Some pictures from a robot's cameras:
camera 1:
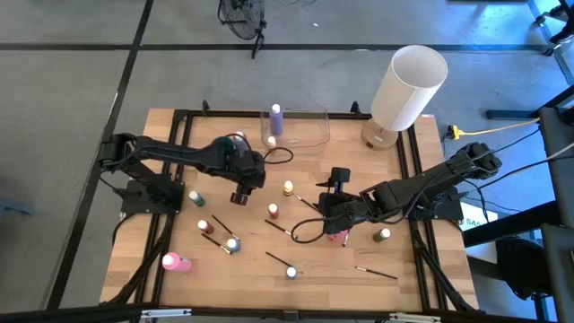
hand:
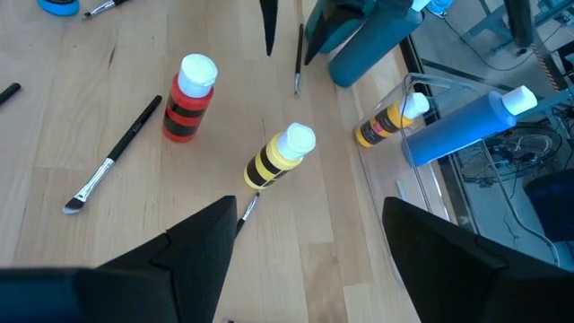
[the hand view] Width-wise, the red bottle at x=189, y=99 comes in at 0.033 m.
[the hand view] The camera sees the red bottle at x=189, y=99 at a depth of 0.233 m.
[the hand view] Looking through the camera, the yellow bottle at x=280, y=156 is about 0.252 m away.
